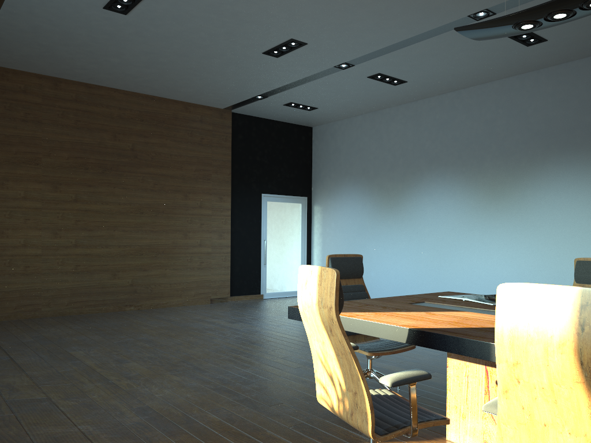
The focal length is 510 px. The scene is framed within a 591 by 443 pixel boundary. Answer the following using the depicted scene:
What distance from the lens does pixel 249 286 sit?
406 inches

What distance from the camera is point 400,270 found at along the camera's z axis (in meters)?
9.34

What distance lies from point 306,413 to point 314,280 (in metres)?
1.66

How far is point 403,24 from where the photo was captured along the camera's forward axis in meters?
5.85

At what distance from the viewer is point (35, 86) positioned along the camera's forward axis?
305 inches

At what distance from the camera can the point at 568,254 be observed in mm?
7020

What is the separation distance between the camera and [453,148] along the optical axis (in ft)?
27.7

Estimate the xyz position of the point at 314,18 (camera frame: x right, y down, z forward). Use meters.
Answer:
(0.22, -2.53, 5.70)

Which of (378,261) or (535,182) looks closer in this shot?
(535,182)

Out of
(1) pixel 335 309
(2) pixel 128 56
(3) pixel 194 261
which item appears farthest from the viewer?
(3) pixel 194 261

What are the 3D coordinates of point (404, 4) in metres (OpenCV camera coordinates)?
(1.14, -2.52, 5.35)

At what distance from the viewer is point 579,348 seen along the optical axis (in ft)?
4.59

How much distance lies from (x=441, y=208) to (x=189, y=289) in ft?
15.4

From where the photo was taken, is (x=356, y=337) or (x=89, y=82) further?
(x=89, y=82)

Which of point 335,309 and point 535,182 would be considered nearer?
point 335,309

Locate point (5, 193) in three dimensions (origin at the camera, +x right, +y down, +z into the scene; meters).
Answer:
(-4.26, -0.76, 7.51)

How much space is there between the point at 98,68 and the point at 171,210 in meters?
2.66

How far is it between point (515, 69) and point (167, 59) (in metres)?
4.94

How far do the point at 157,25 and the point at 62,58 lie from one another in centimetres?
198

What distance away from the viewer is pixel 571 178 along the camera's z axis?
23.0 feet

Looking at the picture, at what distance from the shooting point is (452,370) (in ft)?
10.4

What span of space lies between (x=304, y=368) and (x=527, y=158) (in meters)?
4.85

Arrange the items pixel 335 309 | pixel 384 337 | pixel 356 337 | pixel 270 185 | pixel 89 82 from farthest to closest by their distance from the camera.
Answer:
pixel 270 185
pixel 89 82
pixel 356 337
pixel 384 337
pixel 335 309
